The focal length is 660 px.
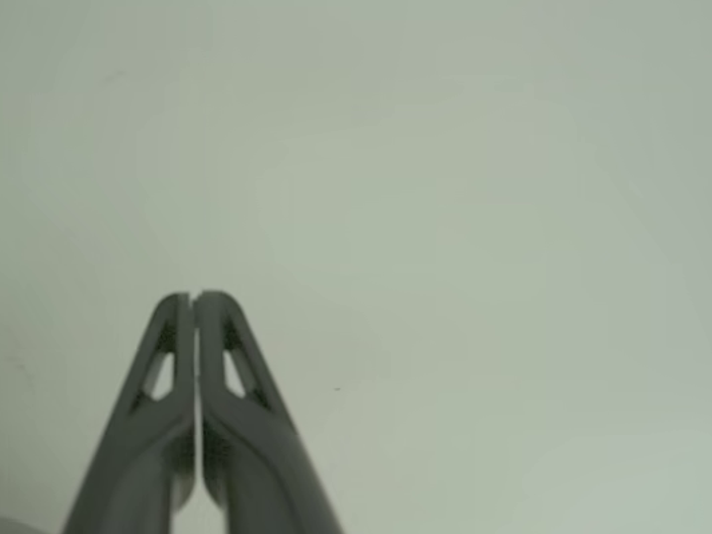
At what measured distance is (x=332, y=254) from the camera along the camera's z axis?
0.729 m

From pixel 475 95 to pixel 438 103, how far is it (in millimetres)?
34

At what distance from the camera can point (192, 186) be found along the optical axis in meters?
0.658

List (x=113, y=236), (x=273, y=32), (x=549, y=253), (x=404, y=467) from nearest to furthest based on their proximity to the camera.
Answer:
(x=273, y=32), (x=113, y=236), (x=549, y=253), (x=404, y=467)

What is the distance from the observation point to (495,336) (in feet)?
2.695

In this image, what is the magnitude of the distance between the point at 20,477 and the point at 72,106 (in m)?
0.563

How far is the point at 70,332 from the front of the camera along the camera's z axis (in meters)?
0.729

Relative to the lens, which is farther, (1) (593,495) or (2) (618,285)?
(1) (593,495)

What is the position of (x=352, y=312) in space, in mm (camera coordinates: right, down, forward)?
(-6, 52, 772)

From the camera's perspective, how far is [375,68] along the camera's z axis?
2.069 ft

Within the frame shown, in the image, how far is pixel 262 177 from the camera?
0.667 meters

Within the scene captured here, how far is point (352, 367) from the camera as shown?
2.676 feet

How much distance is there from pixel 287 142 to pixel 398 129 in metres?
0.107

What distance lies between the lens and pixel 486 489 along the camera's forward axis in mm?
962

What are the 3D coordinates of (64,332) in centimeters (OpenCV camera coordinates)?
(-34.2, 8.0, 72.8)

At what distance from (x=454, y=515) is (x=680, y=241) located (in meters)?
0.468

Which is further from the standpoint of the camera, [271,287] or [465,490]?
[465,490]

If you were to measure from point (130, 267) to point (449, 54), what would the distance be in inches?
15.22

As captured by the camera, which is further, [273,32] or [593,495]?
[593,495]

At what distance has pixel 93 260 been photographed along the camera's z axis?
0.685m

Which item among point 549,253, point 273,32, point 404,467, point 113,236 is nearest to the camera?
point 273,32

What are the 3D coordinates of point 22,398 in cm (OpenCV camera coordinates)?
(-42.4, 17.2, 77.3)

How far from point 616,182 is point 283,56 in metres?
0.363
